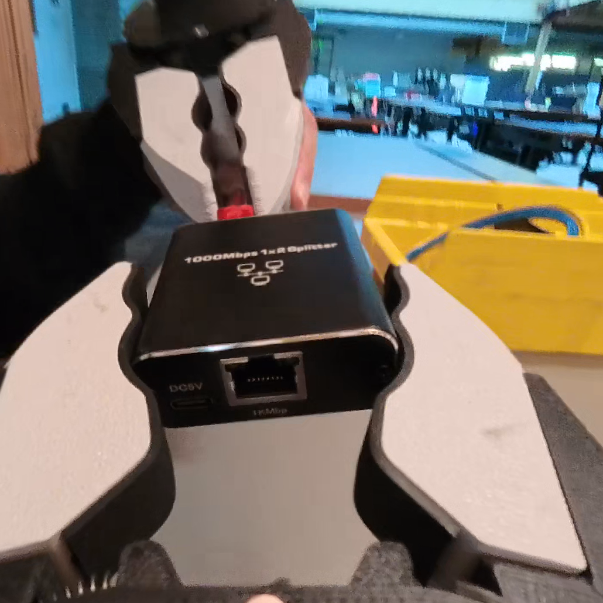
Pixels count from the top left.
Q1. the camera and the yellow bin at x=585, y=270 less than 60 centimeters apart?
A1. yes

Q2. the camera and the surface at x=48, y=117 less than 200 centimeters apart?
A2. no

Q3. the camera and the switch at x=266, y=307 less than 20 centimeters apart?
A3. yes

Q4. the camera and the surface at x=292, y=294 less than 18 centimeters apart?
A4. yes

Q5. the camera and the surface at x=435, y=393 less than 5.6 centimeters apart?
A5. no

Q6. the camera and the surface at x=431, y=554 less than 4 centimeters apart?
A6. no

